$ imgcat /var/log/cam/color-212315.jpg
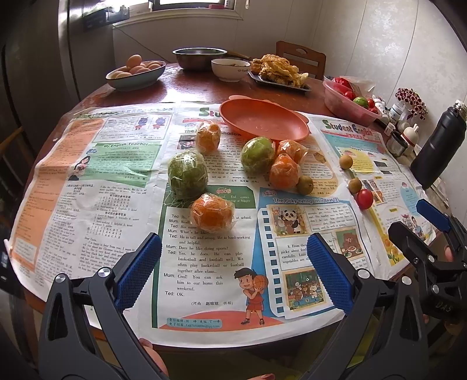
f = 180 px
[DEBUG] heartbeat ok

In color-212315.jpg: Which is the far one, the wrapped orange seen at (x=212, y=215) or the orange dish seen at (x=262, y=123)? the orange dish
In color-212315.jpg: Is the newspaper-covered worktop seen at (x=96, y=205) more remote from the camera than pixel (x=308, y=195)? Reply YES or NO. NO
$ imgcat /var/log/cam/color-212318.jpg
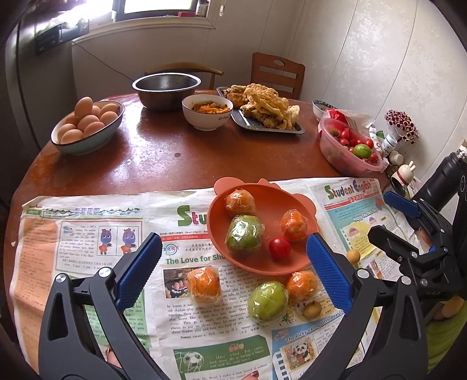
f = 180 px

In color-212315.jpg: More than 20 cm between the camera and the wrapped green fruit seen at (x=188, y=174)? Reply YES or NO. NO
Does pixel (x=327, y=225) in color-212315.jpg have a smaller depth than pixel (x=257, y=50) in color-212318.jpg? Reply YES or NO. YES
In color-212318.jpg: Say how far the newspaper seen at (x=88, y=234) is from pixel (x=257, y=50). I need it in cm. 140.5 cm
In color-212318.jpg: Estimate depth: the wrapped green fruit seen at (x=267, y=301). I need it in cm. 15.2 cm
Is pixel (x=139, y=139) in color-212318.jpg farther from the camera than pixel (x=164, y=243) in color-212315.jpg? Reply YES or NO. YES
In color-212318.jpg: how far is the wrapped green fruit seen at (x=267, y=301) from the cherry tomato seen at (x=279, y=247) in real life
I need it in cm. 7.3 cm
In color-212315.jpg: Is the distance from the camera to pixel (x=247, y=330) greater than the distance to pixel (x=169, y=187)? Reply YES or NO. NO
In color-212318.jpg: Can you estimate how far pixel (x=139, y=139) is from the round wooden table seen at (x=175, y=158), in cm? 10.5 cm
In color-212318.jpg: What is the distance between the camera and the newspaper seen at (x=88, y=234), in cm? 18.1 cm
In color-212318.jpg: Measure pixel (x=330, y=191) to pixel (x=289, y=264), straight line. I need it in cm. 19.8 cm
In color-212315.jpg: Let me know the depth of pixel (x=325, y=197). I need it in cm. 22.6 cm
